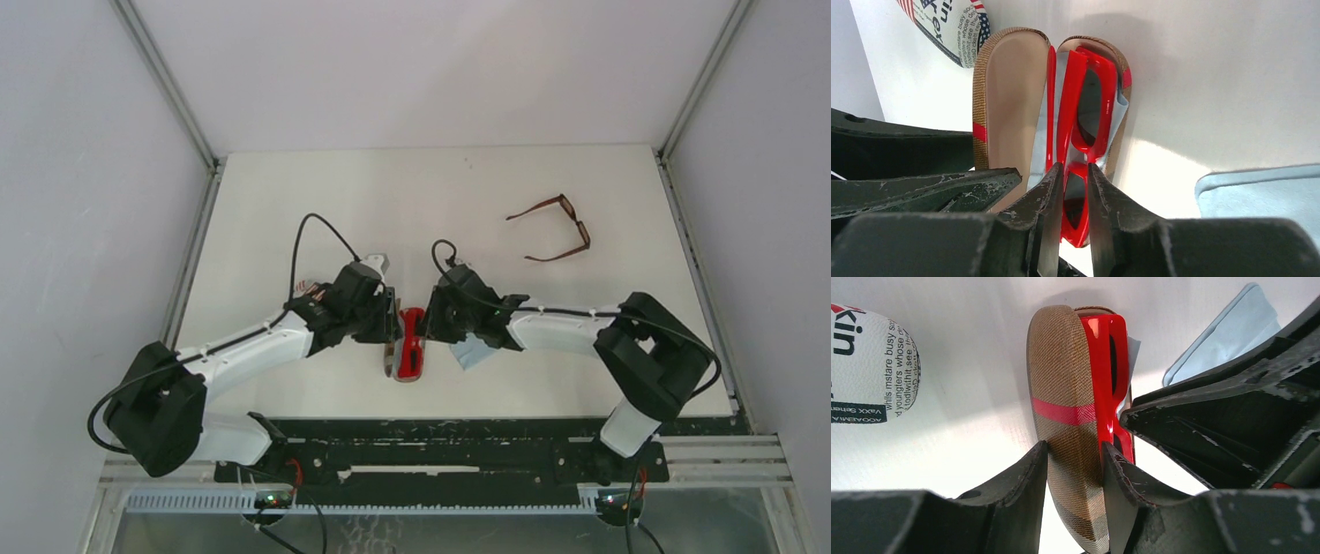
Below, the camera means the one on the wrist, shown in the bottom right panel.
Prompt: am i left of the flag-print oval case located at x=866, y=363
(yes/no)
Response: No

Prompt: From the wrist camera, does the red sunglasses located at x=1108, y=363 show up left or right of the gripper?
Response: Right

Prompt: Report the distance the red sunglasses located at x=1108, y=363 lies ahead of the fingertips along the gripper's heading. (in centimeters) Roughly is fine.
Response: 4 cm

